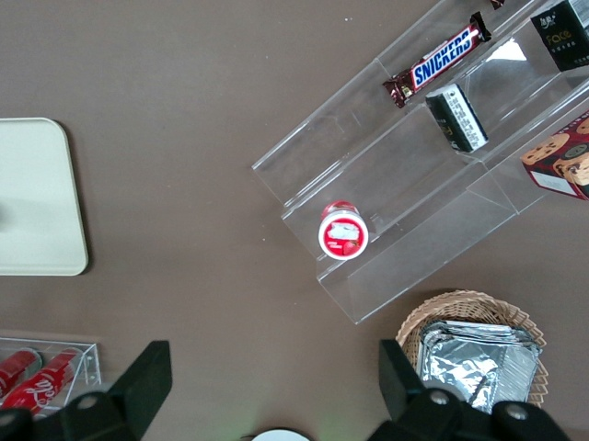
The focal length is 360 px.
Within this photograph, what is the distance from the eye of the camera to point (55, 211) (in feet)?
1.950

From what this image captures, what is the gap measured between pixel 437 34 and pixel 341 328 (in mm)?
477

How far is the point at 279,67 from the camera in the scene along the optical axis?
0.514m

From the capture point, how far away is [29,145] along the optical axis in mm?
569

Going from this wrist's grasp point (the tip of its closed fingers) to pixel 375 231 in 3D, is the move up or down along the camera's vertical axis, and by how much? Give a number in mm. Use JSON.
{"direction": "up", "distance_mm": 40}

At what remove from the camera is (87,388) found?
0.676m

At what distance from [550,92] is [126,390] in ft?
1.951

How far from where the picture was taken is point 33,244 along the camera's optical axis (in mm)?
613

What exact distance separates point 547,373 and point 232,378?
0.530 meters

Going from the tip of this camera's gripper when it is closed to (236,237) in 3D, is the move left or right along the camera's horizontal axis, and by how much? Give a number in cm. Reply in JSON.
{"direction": "left", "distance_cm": 9.2}

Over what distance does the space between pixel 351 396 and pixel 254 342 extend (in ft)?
0.669

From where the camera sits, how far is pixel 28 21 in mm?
524

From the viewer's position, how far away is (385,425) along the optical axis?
7.8cm

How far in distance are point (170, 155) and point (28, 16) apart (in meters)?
0.284

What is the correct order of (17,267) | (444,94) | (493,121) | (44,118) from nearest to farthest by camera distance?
(444,94)
(493,121)
(44,118)
(17,267)

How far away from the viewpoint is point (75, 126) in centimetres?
55.7

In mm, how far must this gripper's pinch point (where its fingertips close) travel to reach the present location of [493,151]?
347

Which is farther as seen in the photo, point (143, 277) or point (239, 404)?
point (239, 404)

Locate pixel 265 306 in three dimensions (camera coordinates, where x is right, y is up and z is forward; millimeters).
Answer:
(-57, -148, 612)

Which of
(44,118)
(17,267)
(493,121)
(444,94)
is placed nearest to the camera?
(444,94)

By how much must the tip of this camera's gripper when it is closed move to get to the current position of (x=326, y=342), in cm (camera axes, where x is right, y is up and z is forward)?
(5.8, -16.0, 46.6)

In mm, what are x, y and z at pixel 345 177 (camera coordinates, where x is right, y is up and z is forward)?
(61, 56, 461)

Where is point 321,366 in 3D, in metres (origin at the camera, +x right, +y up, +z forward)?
(0.041, -0.260, 0.633)

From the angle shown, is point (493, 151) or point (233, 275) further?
point (233, 275)

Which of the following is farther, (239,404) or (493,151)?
(239,404)

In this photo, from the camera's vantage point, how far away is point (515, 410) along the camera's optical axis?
88mm

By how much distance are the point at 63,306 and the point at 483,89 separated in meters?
0.784
